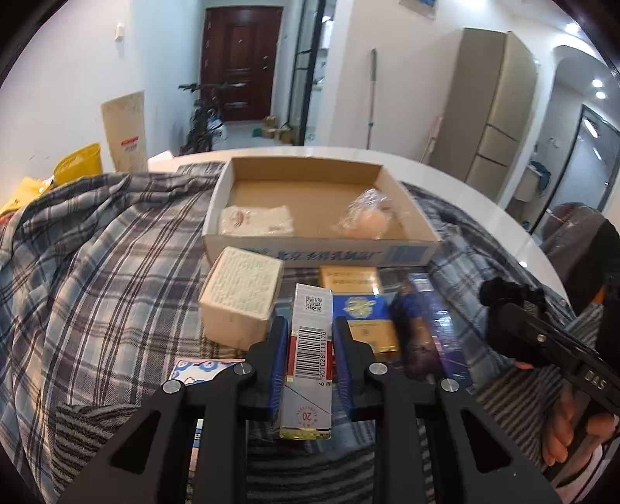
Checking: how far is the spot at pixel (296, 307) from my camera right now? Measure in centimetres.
12.1

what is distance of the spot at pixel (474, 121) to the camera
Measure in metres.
1.155

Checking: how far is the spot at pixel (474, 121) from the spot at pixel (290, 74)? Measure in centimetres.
232.7

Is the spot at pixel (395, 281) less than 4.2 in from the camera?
no

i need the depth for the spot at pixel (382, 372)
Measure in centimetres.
7.4

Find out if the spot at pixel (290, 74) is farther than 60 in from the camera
yes

